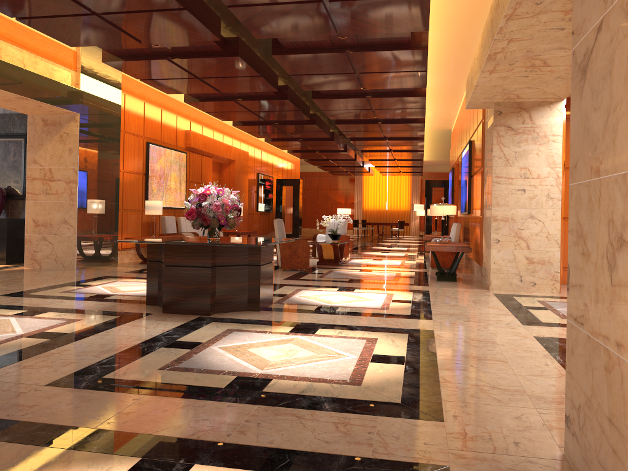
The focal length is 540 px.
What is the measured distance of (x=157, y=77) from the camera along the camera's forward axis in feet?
29.7

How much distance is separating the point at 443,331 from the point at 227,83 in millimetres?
6131

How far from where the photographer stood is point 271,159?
2185cm

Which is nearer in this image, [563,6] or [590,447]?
[590,447]

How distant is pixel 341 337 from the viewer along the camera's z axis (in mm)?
4630

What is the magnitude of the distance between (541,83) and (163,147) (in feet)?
28.3

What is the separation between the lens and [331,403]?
9.85 ft

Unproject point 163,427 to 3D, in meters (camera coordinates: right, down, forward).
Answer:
(-0.73, 1.03, 2.62)

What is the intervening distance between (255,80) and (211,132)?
684cm

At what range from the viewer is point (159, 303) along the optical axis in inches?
235

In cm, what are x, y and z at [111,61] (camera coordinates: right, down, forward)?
(-304, -229, 814)

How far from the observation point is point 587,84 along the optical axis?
218 cm

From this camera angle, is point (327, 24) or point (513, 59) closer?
point (513, 59)

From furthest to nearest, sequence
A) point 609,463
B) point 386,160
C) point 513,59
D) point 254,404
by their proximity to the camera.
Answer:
point 386,160, point 513,59, point 254,404, point 609,463

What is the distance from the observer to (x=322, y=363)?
3.80 meters

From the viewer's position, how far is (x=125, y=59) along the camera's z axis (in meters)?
8.10

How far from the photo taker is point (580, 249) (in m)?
2.23

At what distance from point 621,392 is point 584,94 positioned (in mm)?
1163

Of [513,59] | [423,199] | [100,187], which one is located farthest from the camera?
[423,199]

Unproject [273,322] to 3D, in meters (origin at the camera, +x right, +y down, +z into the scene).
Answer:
(-0.39, 1.05, 5.23)

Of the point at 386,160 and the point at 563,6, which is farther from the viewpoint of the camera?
the point at 386,160

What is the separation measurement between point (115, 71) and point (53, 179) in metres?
2.50

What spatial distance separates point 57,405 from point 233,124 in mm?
11457
